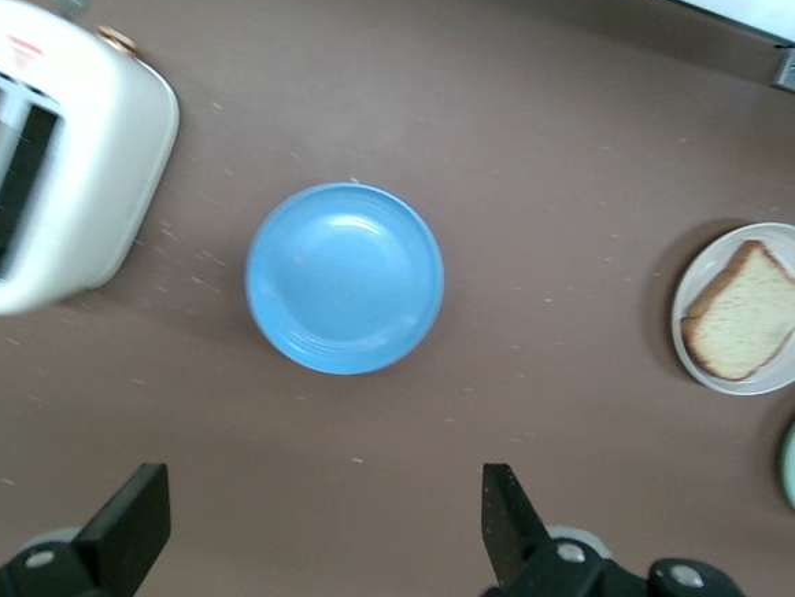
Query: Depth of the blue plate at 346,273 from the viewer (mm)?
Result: 554
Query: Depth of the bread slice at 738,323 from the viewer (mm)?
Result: 580
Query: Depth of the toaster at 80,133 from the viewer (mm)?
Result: 366
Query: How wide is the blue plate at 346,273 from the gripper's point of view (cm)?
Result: 19.9
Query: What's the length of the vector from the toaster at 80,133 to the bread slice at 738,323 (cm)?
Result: 66.4
